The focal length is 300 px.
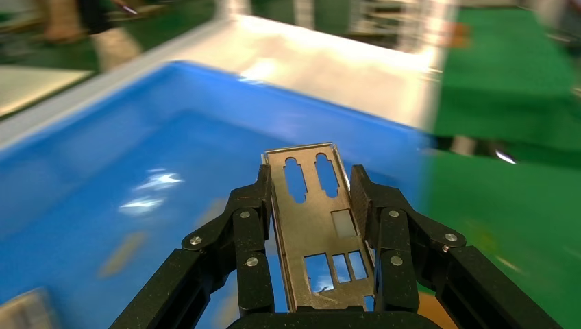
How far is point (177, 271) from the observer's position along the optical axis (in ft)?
0.31

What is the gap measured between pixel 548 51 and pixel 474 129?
0.55 m

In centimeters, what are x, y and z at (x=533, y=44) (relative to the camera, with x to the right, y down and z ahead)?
(116.1, -59.6, 141.7)

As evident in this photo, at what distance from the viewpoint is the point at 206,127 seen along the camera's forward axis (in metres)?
0.41

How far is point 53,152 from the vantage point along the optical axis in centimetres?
30.3

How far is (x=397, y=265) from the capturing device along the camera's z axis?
3.67 inches

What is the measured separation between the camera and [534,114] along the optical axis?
1133mm

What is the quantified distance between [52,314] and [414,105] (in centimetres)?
51.8

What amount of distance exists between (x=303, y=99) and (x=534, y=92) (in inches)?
45.76

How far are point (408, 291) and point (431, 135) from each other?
4.542 feet

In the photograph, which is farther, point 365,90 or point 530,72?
point 530,72

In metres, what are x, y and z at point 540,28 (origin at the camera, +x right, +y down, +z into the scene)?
(1.328, -0.745, 1.574)

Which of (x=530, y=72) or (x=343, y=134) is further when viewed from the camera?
(x=530, y=72)

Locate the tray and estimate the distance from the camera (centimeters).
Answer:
(137,171), 34.9 centimeters

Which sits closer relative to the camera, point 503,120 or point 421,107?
point 421,107

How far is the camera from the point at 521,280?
53.6 cm

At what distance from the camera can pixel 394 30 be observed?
213.1 cm

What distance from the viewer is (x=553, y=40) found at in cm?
142.7
